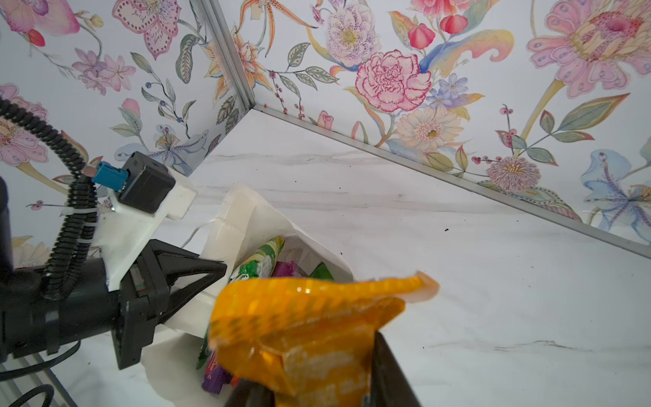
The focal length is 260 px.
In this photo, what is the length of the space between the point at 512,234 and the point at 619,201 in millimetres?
185

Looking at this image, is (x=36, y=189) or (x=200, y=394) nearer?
(x=200, y=394)

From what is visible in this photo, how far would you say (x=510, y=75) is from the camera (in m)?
0.427

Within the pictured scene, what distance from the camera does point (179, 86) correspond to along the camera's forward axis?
0.624 meters

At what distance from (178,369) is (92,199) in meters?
0.172

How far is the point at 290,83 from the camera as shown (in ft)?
2.244

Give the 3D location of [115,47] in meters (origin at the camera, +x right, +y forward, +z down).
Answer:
(-0.411, 0.486, -0.285)

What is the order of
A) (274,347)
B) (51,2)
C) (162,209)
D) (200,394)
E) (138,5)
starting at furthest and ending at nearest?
1. (138,5)
2. (51,2)
3. (200,394)
4. (162,209)
5. (274,347)

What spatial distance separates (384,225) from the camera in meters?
0.552

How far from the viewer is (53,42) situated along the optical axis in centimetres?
41.2

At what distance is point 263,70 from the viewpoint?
0.697 meters

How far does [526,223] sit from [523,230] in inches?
0.70

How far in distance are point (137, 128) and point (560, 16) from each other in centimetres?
78.6

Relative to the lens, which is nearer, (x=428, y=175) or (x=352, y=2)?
(x=352, y=2)

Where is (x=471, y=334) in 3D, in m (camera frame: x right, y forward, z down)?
(0.243, 0.437, 0.204)

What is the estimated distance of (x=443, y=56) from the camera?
45.5cm

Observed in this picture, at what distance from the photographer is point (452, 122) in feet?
1.758

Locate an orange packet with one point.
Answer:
(310, 313)
